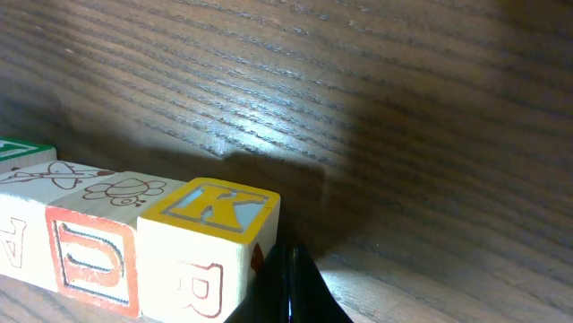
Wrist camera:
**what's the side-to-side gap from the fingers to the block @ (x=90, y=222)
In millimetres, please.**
Maybe 52 millimetres left.

